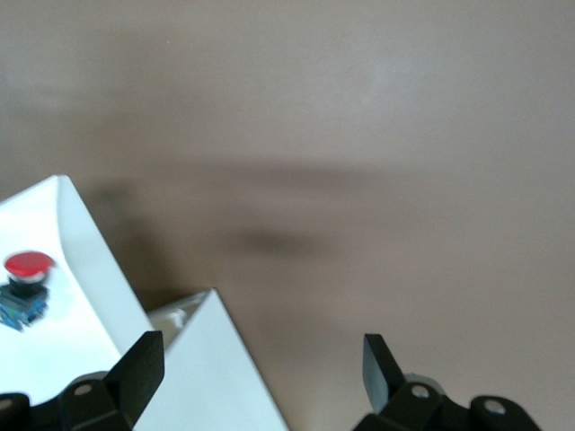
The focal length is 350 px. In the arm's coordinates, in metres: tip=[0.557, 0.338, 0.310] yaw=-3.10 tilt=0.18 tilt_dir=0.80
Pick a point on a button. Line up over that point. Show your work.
Button: pixel (25, 283)
Going straight down, the gripper lands at: (310, 205)
Gap right in the image ≈ -0.283 m
Gap up in the image ≈ -0.051 m
Image right, in the arm's axes = (cos(yaw), sin(yaw)) = (cos(-3.10), sin(-3.10)) = (-0.999, -0.042)
Image up, in the arm's axes = (-sin(yaw), cos(yaw)) = (0.042, -0.999)
Move = gap right * image right + gap up * image up = -0.283 * (-0.999, -0.042) + (-0.051) * (0.042, -0.999) = (0.281, 0.063) m
New position = tip + move = (0.557, 0.338) + (0.281, 0.063) = (0.838, 0.401) m
Distance to move = sqrt(0.281^2 + 0.063^2) = 0.288 m
Lined up before the move (within 0.02 m)? 0.288 >= 0.02, so no
